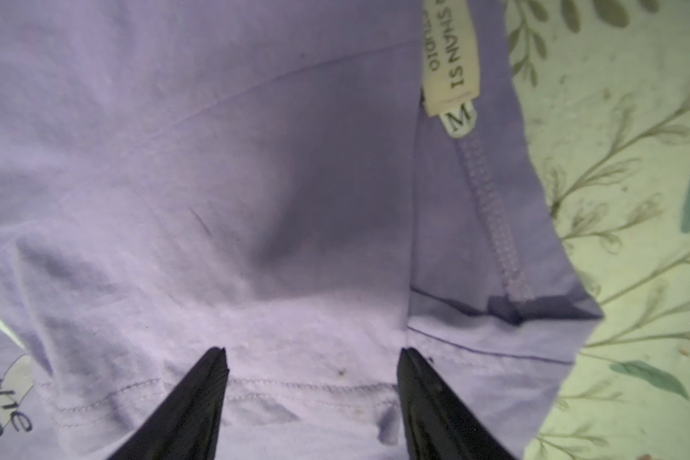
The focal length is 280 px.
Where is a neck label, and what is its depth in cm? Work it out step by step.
Location: (449, 44)
Endpoints: (422, 37), (475, 36)
Apparent span = √((475 - 422)² + (37 - 36)²) = 53 px
Real span ≈ 1.4 cm
Depth = focal length × real span / apparent span = 280 × 1.4 / 53 = 7.4 cm
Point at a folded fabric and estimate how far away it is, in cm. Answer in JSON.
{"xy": [186, 132], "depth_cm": 9.3}
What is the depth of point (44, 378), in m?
0.13
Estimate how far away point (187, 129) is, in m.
0.09
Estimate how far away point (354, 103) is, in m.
0.09
